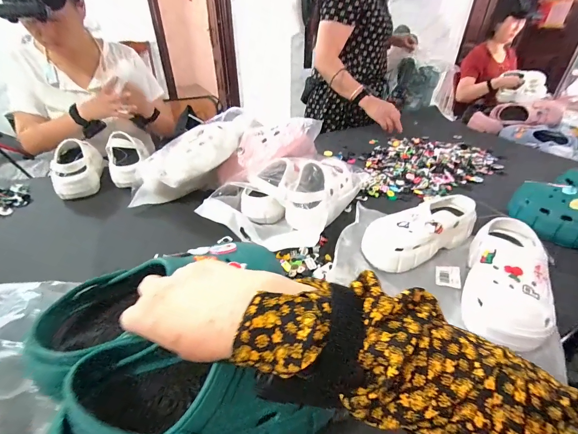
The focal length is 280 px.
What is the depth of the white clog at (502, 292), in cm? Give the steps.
Edges: (511, 217), (511, 350)
Actual size ≈ 22.0 cm
Apparent size = 350 − 217 = 133 px
Distance from the camera = focal length × actual size ÷ apparent size = 280 × 22.0 ÷ 133 = 46.3 cm
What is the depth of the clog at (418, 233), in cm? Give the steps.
Edges: (363, 255), (476, 214)
Actual size ≈ 24.7 cm
Apparent size = √((476 − 363)² + (255 − 214)²) = 120 px
Distance from the camera = focal length × actual size ÷ apparent size = 280 × 24.7 ÷ 120 = 57.6 cm
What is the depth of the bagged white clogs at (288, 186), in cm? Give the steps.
Edges: (202, 201), (352, 201)
Actual size ≈ 35.8 cm
Apparent size = 352 − 202 = 150 px
Distance from the camera = focal length × actual size ÷ apparent size = 280 × 35.8 ÷ 150 = 66.8 cm
